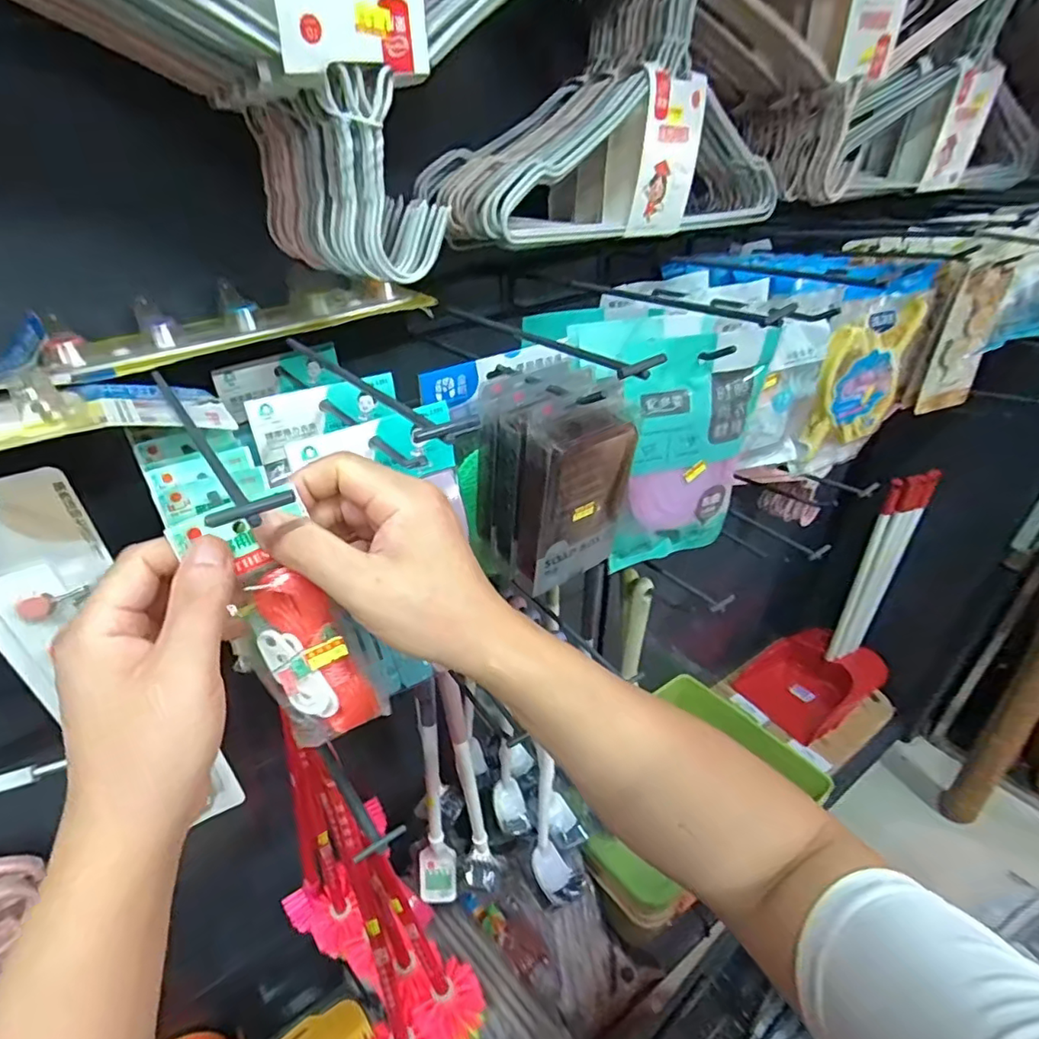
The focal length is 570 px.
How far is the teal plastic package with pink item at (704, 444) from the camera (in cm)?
53.1
